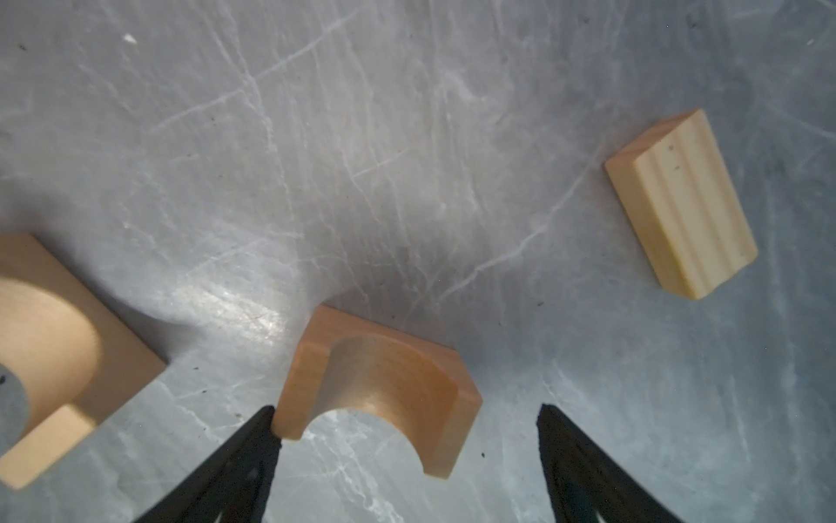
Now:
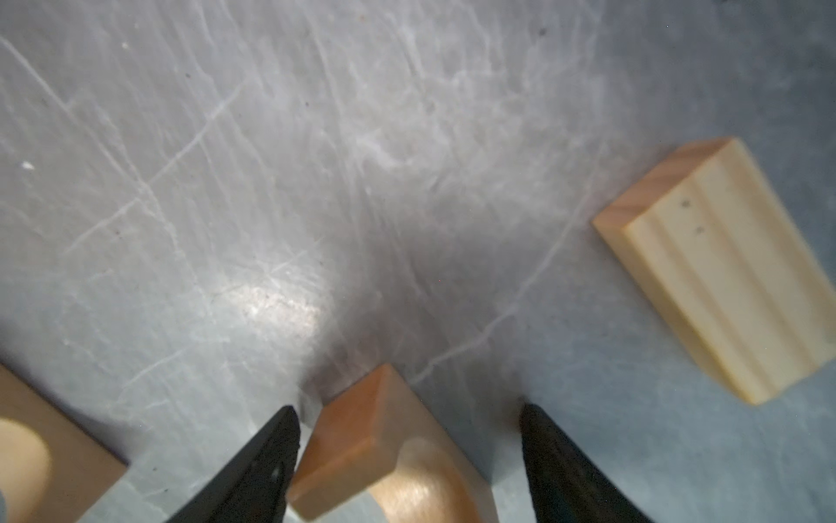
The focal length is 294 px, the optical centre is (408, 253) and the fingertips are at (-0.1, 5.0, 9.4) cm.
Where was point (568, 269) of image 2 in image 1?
[583, 200]
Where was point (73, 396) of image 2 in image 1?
[120, 284]
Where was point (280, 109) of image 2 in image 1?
[388, 35]
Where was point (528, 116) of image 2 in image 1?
[570, 79]
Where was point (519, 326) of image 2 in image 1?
[546, 243]
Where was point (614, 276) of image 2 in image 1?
[613, 209]
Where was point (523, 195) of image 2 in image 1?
[560, 138]
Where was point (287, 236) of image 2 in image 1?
[375, 145]
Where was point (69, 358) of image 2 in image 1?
[125, 243]
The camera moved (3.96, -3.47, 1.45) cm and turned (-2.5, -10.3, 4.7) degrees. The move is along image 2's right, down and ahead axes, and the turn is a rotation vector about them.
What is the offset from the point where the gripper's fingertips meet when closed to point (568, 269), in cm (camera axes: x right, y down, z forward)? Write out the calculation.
In image 1: (583, 200)
Lens distortion: small
Corrected for the turn = (583, 200) rotated by (2.5, 10.3, -4.7) degrees = (660, 160)
Disparity in y = 160 - 269 = -109 px
Pixels from centre = 160 - 253 = -93 px
Depth = (focal length × move down - pixels from centre × move ahead) / disparity = (294 × (-3.47) - (-93) × 1.45) / (-109) = (-1020.18 - (-134.85)) / (-109) = -885.33 / (-109) = 8.1 cm
Right of the camera = (x - centre x) × depth / focal length = (568 - 408) × 8.1 / 294 = 4.4 cm
Down from the camera = (y - centre y) × depth / focal length = (269 - 253) × 8.1 / 294 = 0.4 cm
From the fingertips = (right, down, depth) - fingertips = (4.4, 0.4, 8.1) - (-0.1, 5.0, 9.4) = (4.5, -4.6, -1.3) cm
Would closing now pinch that exact spot? no
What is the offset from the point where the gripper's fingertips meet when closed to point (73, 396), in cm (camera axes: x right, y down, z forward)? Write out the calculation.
In image 1: (120, 284)
Lens distortion: small
Corrected for the turn = (120, 284) rotated by (2.5, 10.3, -4.7) degrees = (212, 286)
Disparity in x = 212 - 73 = 139 px
Pixels from centre = 212 - 408 = -196 px
Depth = (focal length × move right - pixels from centre × move ahead) / disparity = (294 × 3.96 - (-196) × 1.45) / 139 = (1164.24 - (-284.2)) / 139 = 1448.44 / 139 = 10.4 cm
Right of the camera ≈ -11.9 cm
Down from the camera ≈ 4.8 cm
From the fingertips = (right, down, depth) - fingertips = (-11.9, 4.8, 10.4) - (-0.1, 5.0, 9.4) = (-11.8, -0.2, 1.0) cm
Would closing now pinch that exact spot? no
